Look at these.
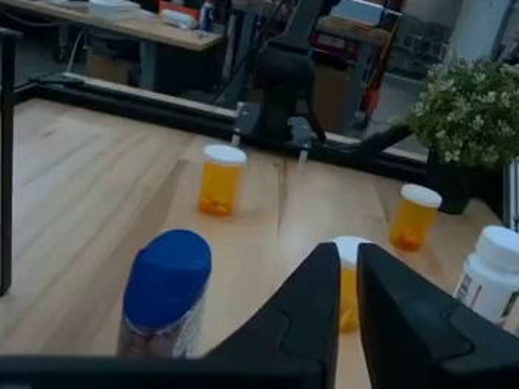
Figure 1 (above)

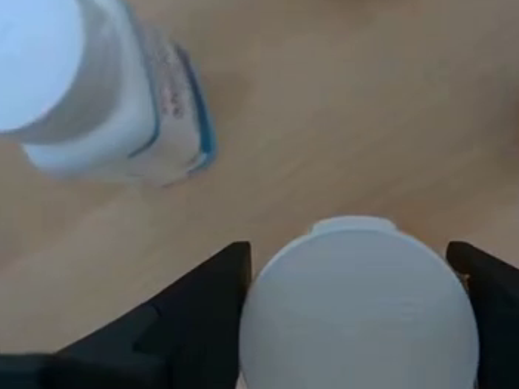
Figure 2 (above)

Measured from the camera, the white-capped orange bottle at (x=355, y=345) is 8 cm away.
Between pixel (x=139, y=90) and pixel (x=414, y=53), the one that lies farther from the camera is pixel (x=414, y=53).
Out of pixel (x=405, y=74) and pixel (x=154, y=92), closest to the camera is pixel (x=154, y=92).
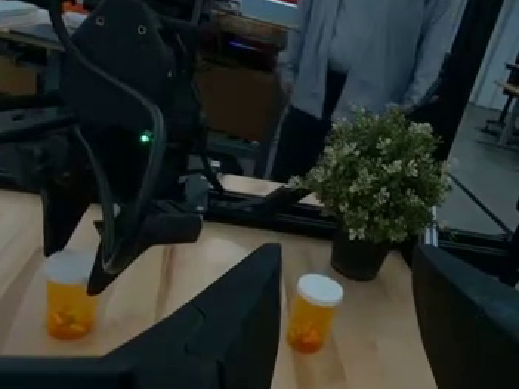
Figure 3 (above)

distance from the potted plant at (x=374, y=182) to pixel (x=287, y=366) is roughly 21 cm
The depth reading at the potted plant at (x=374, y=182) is 51 cm.
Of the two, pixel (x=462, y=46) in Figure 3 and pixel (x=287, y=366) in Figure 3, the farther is pixel (x=462, y=46) in Figure 3.
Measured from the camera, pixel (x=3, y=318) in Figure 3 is 45 cm away.
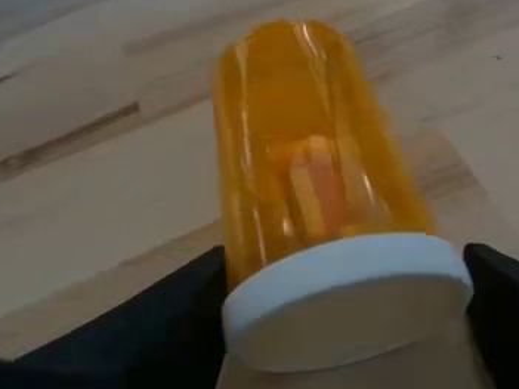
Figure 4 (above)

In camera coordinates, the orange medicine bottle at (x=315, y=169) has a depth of 9 cm.
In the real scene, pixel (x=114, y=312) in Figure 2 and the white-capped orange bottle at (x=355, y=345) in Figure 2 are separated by 13 cm, point to point.
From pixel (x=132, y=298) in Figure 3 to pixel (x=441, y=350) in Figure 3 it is 45 cm.
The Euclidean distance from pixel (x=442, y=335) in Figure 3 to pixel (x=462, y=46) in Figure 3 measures 60 cm.
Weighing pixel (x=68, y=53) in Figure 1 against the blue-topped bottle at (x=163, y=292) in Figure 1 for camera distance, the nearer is the blue-topped bottle at (x=163, y=292) in Figure 1.
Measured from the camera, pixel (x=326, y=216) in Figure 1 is 58 cm away.
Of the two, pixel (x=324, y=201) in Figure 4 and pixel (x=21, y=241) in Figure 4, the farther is pixel (x=21, y=241) in Figure 4.
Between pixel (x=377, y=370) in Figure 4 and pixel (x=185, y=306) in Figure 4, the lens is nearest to pixel (x=185, y=306) in Figure 4.
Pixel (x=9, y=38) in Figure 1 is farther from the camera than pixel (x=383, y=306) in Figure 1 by 20 cm.
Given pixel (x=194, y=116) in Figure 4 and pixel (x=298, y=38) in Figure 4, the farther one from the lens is pixel (x=194, y=116) in Figure 4.
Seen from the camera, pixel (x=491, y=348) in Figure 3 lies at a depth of 7 cm.
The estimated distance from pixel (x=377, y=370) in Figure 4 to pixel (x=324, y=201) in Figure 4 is 4 cm.
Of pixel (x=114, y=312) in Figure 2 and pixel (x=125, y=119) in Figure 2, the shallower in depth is pixel (x=125, y=119) in Figure 2.
